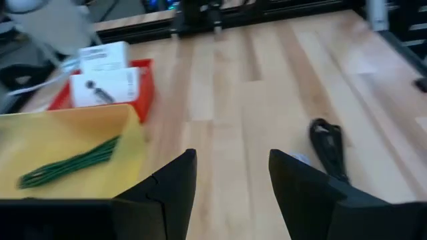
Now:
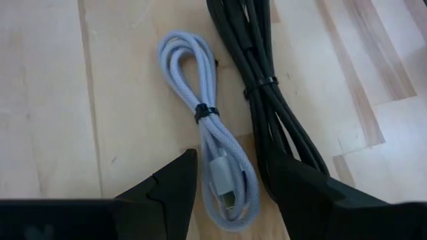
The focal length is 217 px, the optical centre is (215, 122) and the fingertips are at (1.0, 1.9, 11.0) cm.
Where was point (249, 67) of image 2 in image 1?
[332, 168]
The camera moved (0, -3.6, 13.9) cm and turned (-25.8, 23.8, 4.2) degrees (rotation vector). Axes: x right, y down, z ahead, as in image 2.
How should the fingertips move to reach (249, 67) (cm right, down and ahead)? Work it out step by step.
In image 1: (332, 168)
Lens distortion: small, but the parallax is too slight for a reliable depth
Depth ≈ 12.2 cm
Right of the camera = (x − centre x) × depth / focal length = (249 − 215) × 12.2 / 217 = 1.9 cm
Down from the camera = (y − centre y) × depth / focal length = (67 − 122) × 12.2 / 217 = -3.1 cm
From the fingertips = (right, down, depth) − fingertips = (1.9, -3.1, 12.2) − (1.0, 1.9, 11.0) = (0.9, -5.0, 1.2) cm
Between the fingers? no
